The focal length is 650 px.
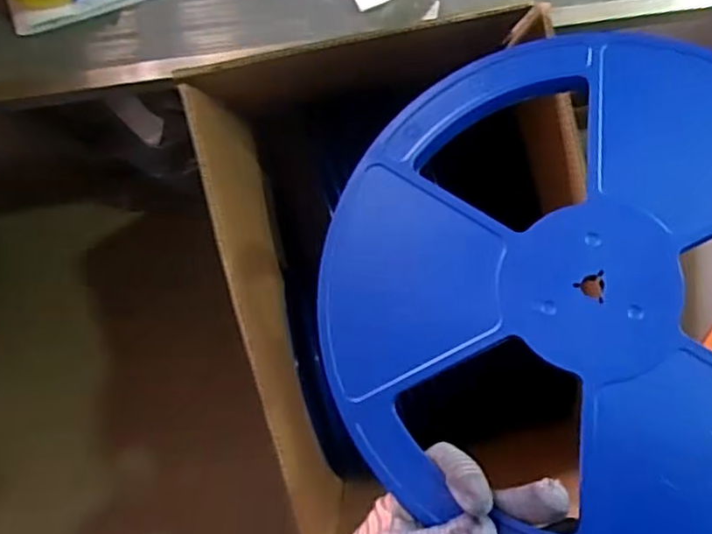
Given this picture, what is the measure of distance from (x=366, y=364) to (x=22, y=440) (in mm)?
1128

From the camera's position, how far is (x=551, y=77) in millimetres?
396

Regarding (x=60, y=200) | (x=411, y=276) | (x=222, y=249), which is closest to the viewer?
(x=411, y=276)

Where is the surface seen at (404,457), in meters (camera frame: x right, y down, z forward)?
(0.029, 0.108, 0.373)

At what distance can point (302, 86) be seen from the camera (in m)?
0.884

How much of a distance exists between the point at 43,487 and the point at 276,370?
0.834 m

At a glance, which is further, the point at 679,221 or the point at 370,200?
the point at 370,200

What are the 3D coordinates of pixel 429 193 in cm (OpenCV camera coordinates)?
(4.6, -4.6, 39.8)

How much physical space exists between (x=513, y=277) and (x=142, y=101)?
770 mm

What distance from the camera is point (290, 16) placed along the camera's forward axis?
2.785 feet

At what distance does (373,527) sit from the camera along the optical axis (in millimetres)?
370

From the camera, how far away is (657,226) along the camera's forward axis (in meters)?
0.350

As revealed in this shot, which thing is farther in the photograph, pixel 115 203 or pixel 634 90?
pixel 115 203

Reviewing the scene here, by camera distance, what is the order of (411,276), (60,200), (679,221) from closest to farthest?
(679,221), (411,276), (60,200)

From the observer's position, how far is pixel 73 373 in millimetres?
1305

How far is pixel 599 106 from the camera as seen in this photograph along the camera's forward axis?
0.377 m

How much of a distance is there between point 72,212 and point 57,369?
0.299 metres

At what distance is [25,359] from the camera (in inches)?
49.81

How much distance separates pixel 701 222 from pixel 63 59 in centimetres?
93.5

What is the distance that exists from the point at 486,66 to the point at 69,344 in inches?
43.16

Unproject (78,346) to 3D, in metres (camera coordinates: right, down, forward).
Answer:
(-0.511, 0.145, 1.293)

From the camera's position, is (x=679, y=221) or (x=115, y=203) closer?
(x=679, y=221)

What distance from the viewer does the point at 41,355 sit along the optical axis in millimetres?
1273
